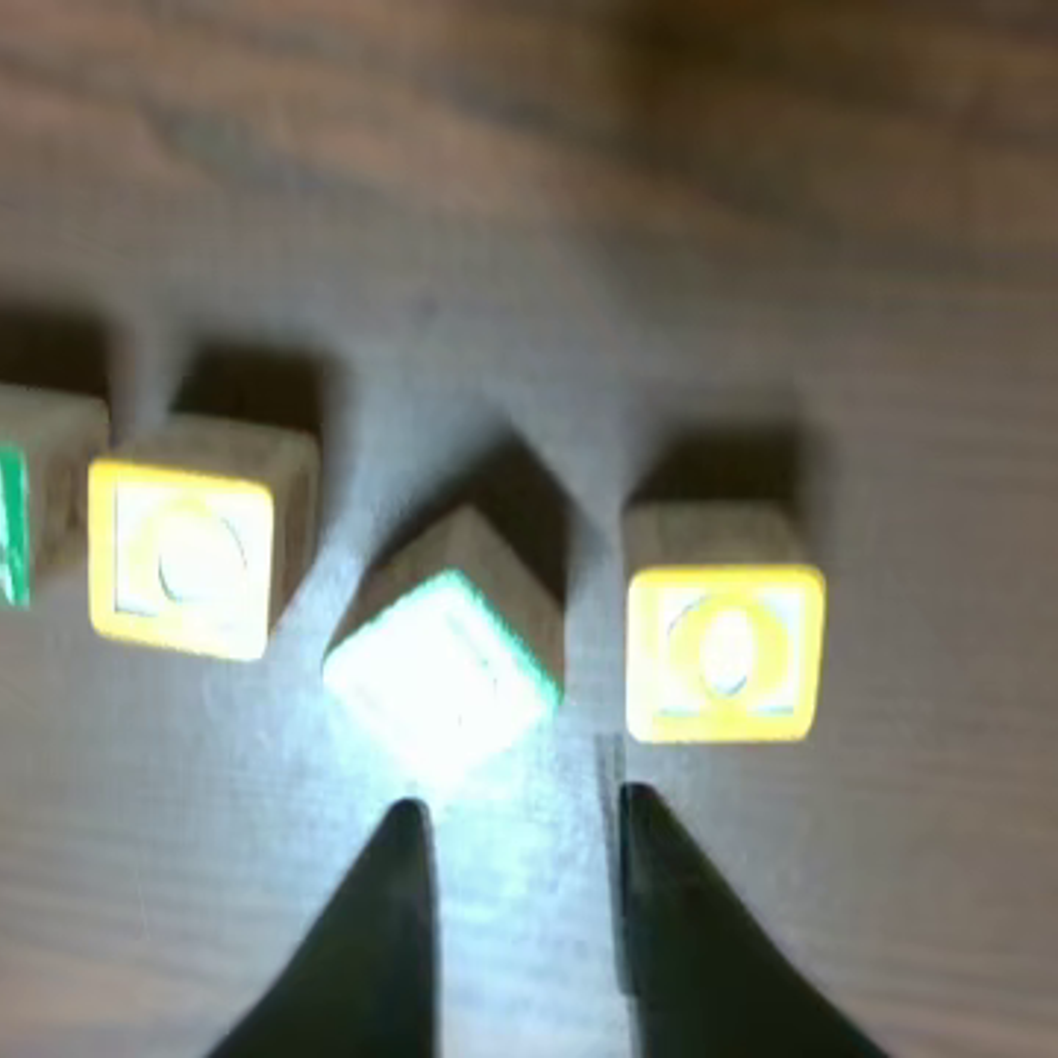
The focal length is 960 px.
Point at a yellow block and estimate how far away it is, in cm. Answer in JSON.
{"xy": [180, 524], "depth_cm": 14.9}
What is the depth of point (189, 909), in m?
0.21
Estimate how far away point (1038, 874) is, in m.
0.20
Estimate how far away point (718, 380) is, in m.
0.17
